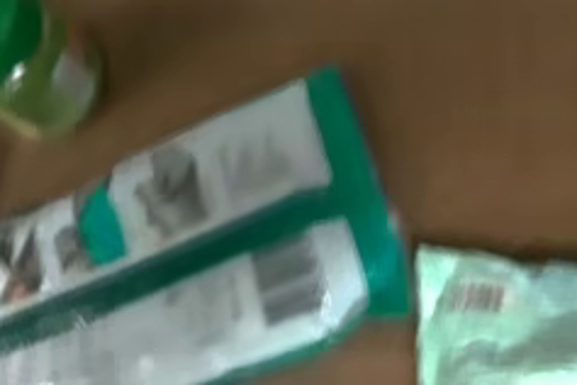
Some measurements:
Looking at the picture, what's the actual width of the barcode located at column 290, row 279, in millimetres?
29 mm
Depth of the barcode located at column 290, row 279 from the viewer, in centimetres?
35.6 cm
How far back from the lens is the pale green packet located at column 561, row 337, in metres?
0.290 m
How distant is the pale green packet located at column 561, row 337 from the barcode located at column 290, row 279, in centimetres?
12.1 cm
